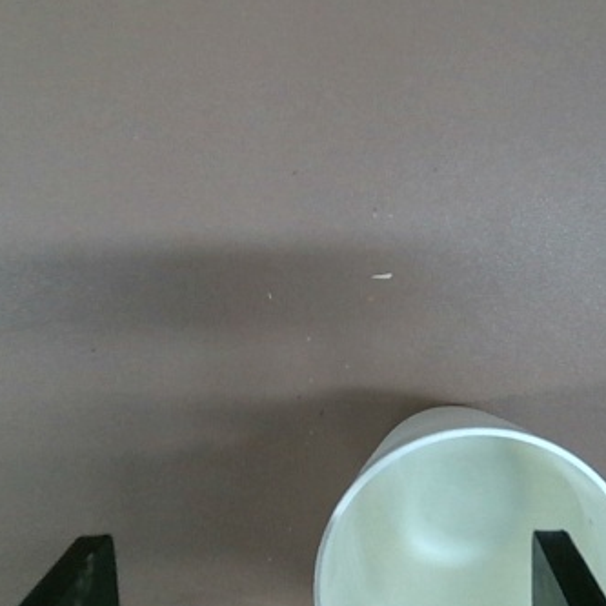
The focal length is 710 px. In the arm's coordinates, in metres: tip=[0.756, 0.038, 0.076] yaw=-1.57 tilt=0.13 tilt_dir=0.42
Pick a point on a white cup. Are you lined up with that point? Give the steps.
White cup: at (424, 555)
Where the gripper would land: (325, 538)
Gap right in the image ≈ 0.026 m
Gap up in the image ≈ -0.030 m
Image right, in the arm's axes = (cos(yaw), sin(yaw)) = (cos(-1.57), sin(-1.57)) = (0.001, -1.000)
Image up, in the arm's axes = (-sin(yaw), cos(yaw)) = (1.000, 0.001)
Move = gap right × image right + gap up × image up = 0.026 × (0.001, -1.000) + (-0.030) × (1.000, 0.001) = (-0.030, -0.026) m
Goal = tip + move = (0.756, 0.038) + (-0.030, -0.026) = (0.726, 0.012) m
Distance to move = √((-0.030)² + (-0.026)²) = 0.040 m
Lined up (within 0.02 m)? 0.040 ≥ 0.02, so no
